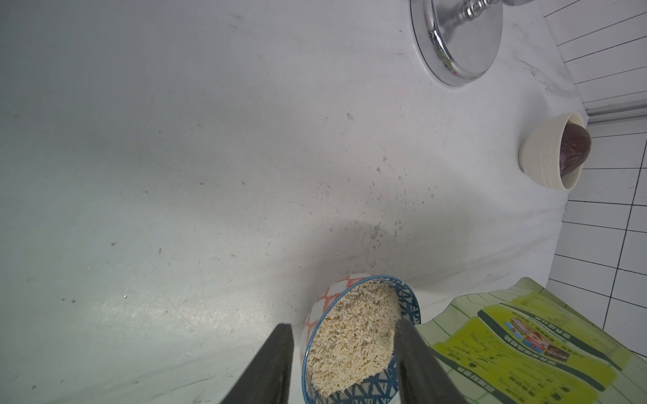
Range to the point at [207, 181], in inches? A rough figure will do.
6 inches
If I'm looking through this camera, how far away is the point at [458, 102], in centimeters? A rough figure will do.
29 centimeters
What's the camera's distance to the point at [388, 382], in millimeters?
208 millimeters
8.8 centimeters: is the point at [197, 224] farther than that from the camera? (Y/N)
Y
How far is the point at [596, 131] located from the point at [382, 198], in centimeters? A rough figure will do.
72 centimeters
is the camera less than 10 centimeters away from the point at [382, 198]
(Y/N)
N
